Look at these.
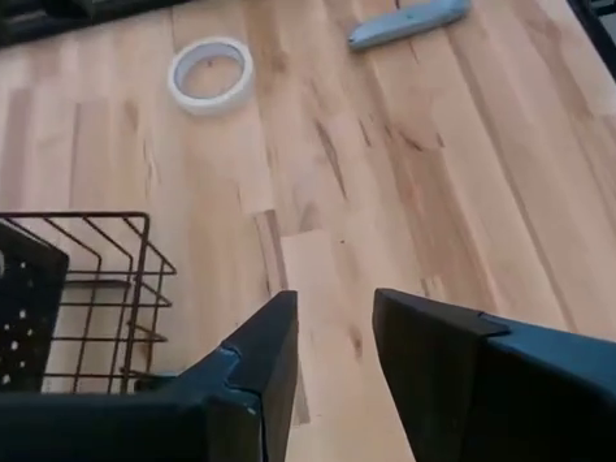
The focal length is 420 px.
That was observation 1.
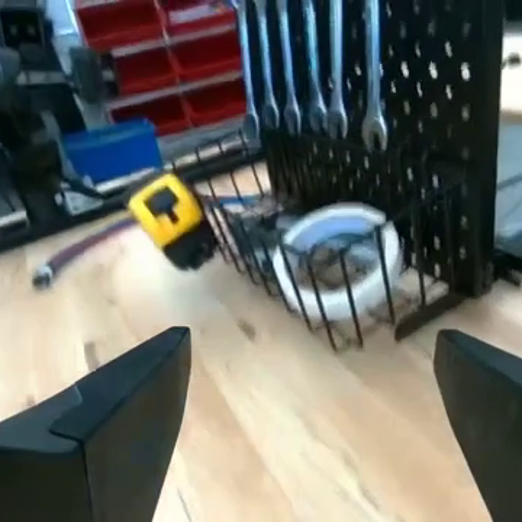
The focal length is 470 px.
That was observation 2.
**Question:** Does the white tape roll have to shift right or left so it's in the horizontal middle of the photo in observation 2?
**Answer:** Left.

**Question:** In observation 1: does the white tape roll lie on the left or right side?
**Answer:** Left.

